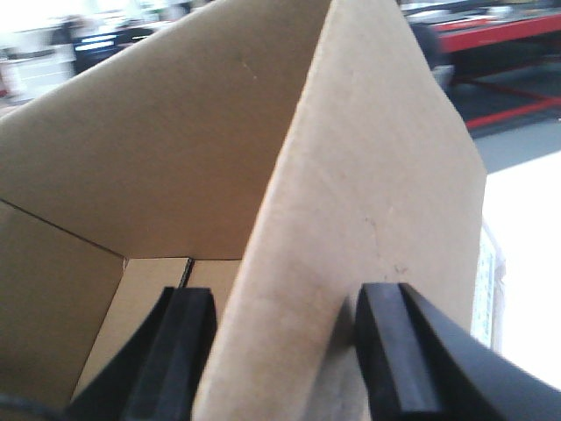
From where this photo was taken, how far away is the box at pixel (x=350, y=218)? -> 11.9 cm.
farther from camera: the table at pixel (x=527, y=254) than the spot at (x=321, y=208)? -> Yes.
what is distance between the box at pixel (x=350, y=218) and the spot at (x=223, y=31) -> 11.5 cm.
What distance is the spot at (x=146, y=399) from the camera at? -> 7.1 cm.
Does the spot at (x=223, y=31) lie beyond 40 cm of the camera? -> No.
